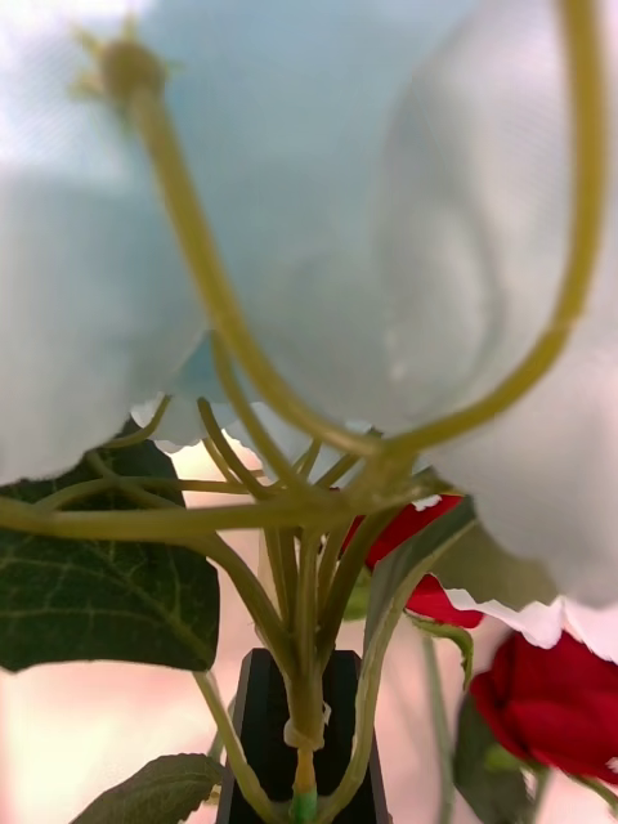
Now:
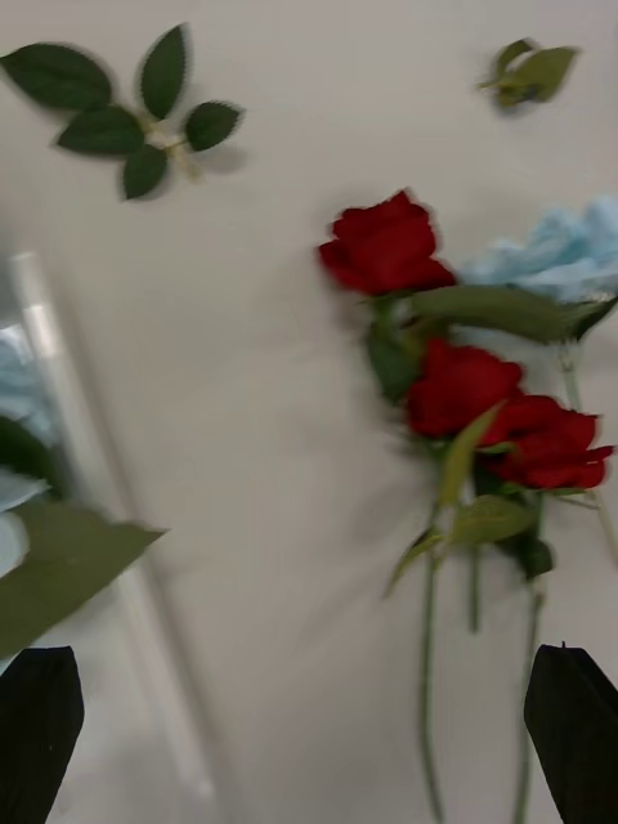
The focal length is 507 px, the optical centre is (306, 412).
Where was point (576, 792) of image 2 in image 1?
on the gripper
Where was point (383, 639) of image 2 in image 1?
out of view
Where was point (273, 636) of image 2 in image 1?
out of view
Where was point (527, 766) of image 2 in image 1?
out of view
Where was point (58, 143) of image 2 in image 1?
out of view
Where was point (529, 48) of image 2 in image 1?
out of view
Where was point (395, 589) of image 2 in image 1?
out of view
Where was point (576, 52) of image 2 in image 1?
out of view
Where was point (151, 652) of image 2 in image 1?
out of view
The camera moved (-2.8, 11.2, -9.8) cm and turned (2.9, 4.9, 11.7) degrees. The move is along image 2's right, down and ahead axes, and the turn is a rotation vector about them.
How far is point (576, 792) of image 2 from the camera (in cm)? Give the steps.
In image 1: it moves with the camera, so can't triangulate
Estimated depth ≈ 7.9 cm
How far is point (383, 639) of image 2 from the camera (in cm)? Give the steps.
In image 1: out of view, so can't triangulate
Estimated depth ≈ 33.3 cm
